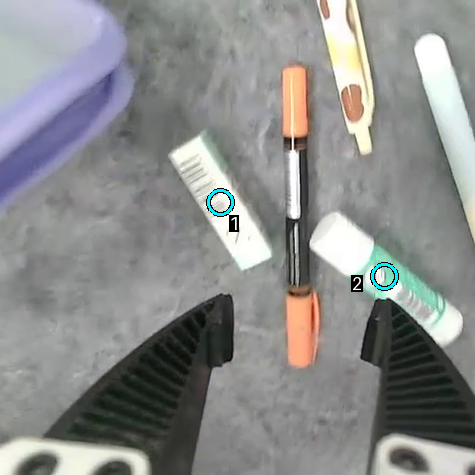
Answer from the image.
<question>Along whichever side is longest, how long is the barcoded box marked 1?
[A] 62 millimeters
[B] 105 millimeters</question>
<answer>[A]</answer>
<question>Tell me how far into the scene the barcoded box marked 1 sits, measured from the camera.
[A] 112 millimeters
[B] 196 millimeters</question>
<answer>[B]</answer>
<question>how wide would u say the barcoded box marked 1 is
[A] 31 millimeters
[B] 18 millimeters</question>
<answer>[B]</answer>
